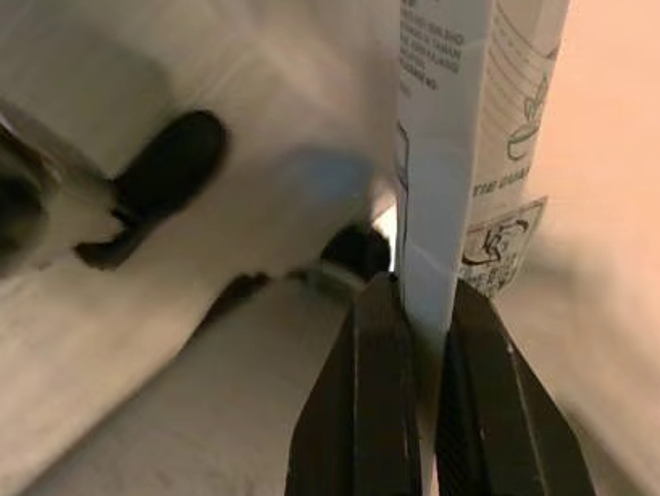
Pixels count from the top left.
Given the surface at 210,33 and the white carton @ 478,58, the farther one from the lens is the surface at 210,33.
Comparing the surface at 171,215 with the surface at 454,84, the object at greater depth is the surface at 171,215.
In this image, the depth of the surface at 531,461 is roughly 7 cm.
